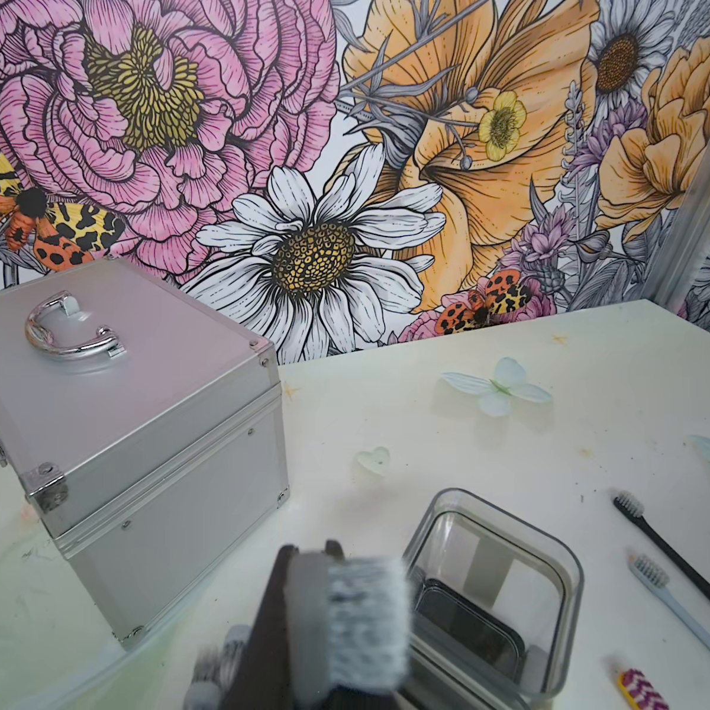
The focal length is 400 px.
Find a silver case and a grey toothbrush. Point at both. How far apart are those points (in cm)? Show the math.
Silver case: pixel (140, 439), depth ≈ 22.1 cm
Grey toothbrush: pixel (649, 573), depth ≈ 29.6 cm
Offset across the image ≈ 36.3 cm
Depth offset = 29.6 − 22.1 = 7.5 cm
Distance = √(offset across the image² + depth offset²) = √(36.3² + 7.5²) = 37.1 cm
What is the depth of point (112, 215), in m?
0.402
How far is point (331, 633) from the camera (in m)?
0.065
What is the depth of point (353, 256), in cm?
49.2
